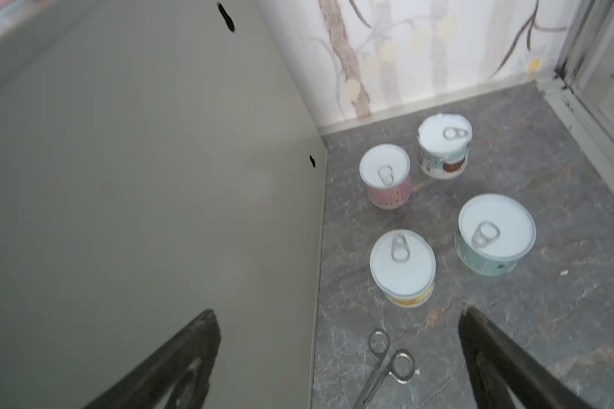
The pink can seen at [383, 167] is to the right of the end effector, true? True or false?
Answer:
True
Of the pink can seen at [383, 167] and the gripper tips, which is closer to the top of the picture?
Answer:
The pink can seen at [383, 167]
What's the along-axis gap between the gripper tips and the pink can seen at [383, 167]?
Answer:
27.7 cm
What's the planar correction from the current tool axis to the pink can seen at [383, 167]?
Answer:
Right: 7.1 cm, then down: 5.6 cm
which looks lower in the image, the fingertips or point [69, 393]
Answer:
Point [69, 393]
